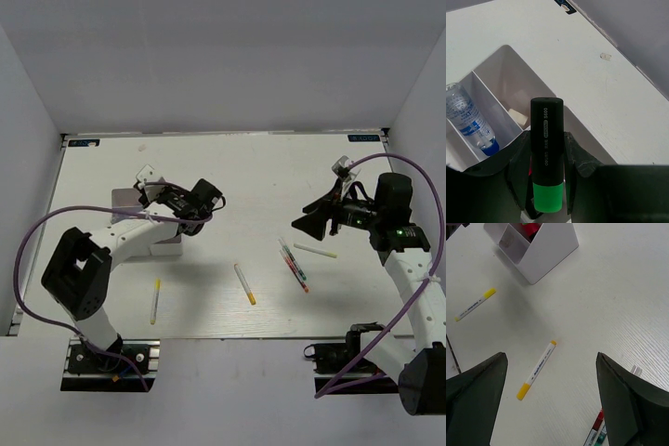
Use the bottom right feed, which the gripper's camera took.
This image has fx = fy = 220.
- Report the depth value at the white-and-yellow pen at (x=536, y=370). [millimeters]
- 398 mm.
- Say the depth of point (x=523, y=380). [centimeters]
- 40.7 cm.
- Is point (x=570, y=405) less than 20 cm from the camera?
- No.
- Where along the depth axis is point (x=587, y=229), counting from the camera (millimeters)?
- 495 mm.
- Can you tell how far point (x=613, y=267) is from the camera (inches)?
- 17.0 in.
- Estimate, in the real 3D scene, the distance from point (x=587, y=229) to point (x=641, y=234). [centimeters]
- 12.4 cm.
